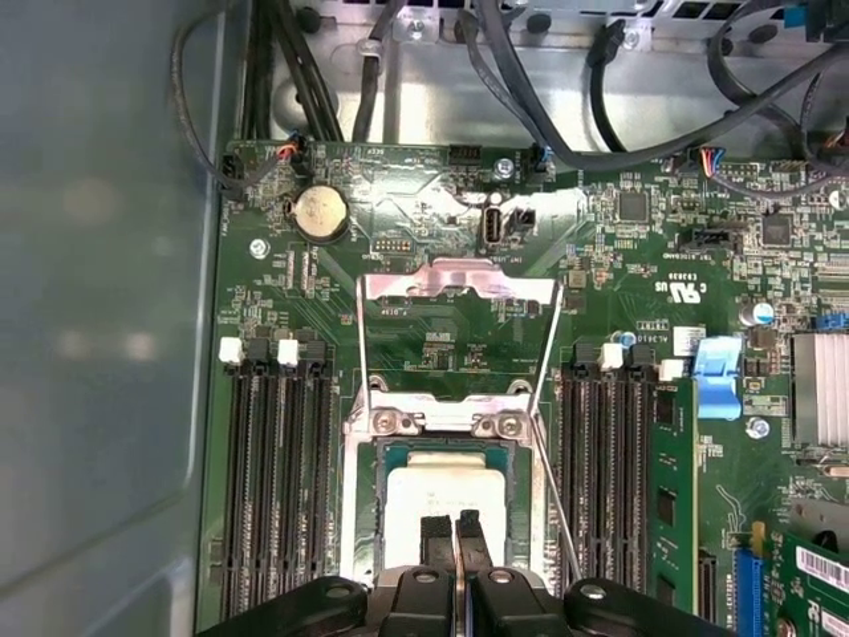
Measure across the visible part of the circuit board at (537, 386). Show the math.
Actual size: about 22.3 cm
Endpoints: (211, 386), (791, 386)
Apparent size = 791 - 211 = 580 px
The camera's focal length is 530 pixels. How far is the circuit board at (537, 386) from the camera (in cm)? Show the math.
Distance from the camera = focal length * actual size / apparent size = 530 * 22.3 / 580 = 20.4 cm
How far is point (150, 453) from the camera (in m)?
0.162
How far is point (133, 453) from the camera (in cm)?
15.1
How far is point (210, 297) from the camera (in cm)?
20.0
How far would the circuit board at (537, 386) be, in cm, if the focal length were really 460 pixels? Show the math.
Distance from the camera = focal length * actual size / apparent size = 460 * 22.3 / 580 = 17.7 cm
